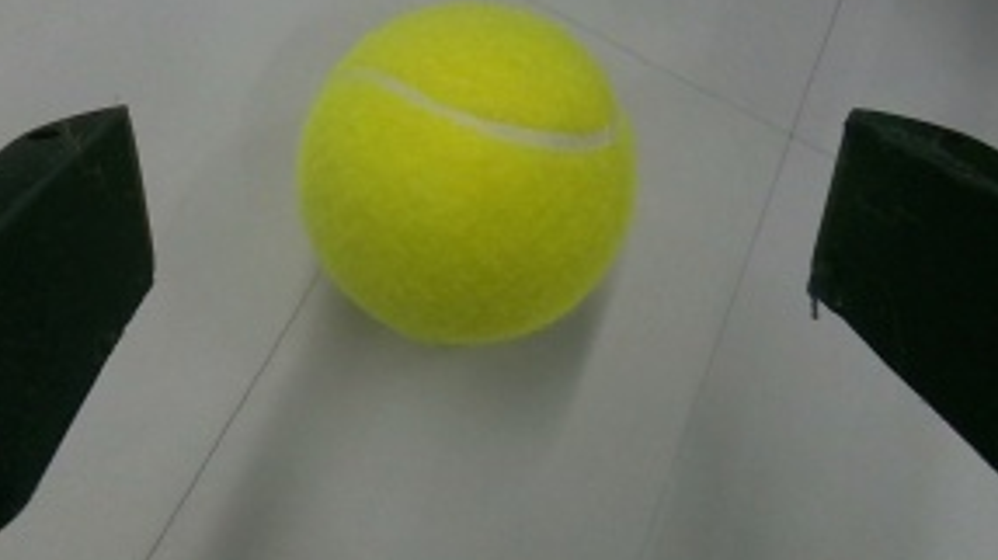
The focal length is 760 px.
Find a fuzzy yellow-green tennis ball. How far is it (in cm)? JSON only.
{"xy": [467, 144], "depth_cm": 12.1}
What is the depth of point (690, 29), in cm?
21.7
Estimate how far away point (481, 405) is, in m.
0.17
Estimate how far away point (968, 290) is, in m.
0.07
